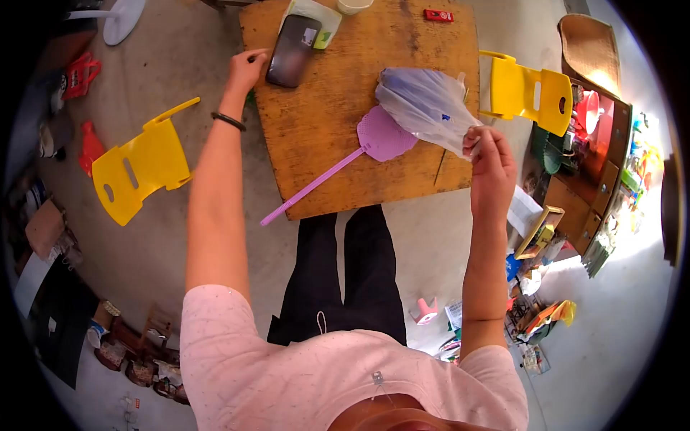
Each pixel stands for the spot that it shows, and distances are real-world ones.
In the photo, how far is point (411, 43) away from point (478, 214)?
439mm

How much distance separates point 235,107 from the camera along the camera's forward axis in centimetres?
30.8

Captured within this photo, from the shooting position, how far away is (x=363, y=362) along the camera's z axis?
0.695 feet

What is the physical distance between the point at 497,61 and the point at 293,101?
35.64 inches

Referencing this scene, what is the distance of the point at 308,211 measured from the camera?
2.056ft

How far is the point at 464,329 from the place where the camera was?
322mm

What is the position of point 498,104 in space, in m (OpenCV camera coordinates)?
(0.714, -0.485, 0.734)

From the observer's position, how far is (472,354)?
233mm

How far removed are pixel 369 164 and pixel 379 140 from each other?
0.072 metres

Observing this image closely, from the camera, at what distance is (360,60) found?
1.377 feet

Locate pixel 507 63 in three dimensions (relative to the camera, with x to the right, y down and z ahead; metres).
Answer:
(0.748, -0.667, 0.609)

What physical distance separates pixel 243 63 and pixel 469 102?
572 millimetres

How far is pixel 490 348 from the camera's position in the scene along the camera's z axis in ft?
0.718

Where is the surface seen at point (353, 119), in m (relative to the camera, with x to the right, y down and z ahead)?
(0.028, -0.221, 0.500)

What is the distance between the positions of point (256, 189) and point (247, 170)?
12.0 cm

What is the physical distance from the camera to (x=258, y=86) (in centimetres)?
42.1

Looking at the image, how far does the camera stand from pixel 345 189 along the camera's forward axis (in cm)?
60.9
